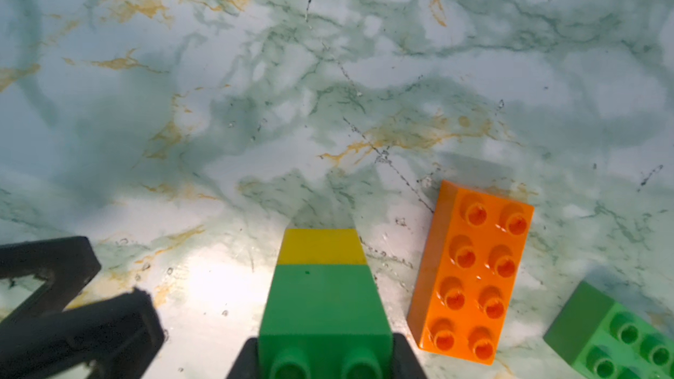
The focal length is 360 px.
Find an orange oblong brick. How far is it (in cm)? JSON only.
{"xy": [471, 273], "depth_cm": 14.6}
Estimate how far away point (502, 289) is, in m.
0.147
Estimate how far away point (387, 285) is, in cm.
16.6
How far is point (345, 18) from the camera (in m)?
0.155
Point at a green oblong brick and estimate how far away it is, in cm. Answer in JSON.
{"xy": [640, 368], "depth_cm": 15.1}
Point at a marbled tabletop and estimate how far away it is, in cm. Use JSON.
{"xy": [164, 3], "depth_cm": 15.3}
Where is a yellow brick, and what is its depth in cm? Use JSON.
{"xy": [320, 246], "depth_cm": 14.2}
